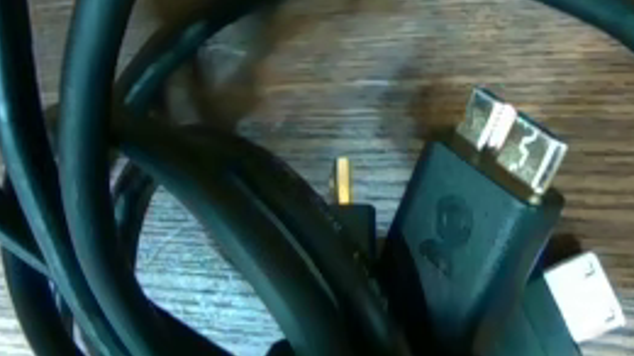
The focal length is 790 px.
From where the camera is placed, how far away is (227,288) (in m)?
0.135

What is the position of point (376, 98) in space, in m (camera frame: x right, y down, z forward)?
(0.008, -0.011, 0.108)

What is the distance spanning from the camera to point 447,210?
0.088 m

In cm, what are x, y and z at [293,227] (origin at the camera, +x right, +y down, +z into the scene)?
(-0.2, 0.5, 9.0)

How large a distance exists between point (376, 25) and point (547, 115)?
0.025m

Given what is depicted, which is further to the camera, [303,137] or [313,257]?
[303,137]

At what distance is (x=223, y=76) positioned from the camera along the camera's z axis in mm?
118

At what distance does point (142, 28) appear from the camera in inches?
4.75

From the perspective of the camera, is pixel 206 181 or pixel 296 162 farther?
pixel 296 162

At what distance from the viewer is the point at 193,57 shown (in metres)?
0.119

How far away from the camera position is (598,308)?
103 mm

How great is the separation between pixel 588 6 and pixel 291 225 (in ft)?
0.138

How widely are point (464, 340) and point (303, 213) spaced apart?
23 mm

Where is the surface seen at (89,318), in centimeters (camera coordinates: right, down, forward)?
(-2.9, 1.8, 10.7)

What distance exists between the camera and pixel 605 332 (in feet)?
0.349

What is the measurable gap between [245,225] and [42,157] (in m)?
0.028

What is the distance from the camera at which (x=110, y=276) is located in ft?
0.331

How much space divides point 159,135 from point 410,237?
0.033 meters

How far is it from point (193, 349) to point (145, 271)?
35 mm

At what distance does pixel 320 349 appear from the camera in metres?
0.083

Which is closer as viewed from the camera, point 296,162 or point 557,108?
point 557,108
